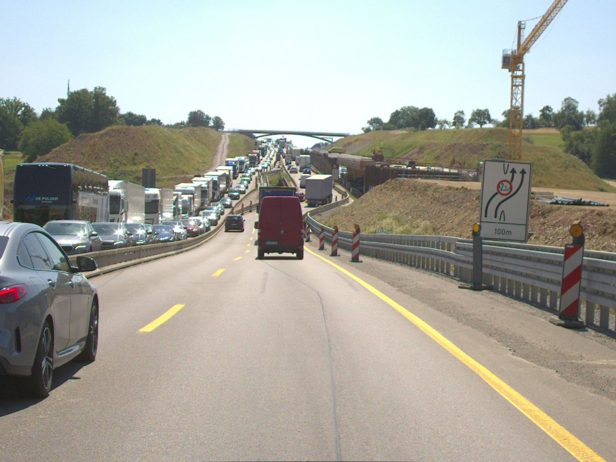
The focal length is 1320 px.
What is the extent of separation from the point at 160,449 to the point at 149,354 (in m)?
5.60

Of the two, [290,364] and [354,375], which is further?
[290,364]

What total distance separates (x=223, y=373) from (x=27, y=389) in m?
3.37

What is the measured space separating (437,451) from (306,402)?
2.37 meters

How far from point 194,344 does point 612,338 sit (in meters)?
6.03

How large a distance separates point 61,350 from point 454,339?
22.2 ft

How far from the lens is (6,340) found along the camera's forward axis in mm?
9124

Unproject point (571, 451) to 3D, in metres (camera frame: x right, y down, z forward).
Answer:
(1.73, 1.44, 8.67)

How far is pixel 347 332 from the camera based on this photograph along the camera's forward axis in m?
17.0

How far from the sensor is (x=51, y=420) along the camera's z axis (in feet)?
31.1

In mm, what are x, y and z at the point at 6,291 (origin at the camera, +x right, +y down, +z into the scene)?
(-2105, 420, 9200)

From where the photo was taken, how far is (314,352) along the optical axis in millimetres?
14406

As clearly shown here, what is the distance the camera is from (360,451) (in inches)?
330

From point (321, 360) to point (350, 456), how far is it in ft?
17.7

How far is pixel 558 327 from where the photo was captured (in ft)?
61.2

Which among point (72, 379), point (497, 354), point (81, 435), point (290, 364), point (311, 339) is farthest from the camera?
point (311, 339)

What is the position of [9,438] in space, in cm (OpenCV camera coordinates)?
(-197, 136, 874)

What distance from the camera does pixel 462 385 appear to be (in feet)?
39.0

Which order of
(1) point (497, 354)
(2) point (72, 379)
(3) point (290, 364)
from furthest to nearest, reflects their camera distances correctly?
(1) point (497, 354)
(3) point (290, 364)
(2) point (72, 379)

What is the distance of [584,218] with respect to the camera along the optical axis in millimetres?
58915

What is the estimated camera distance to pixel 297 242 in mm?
54642

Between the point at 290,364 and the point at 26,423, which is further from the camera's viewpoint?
the point at 290,364

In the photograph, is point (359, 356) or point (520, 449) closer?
point (520, 449)
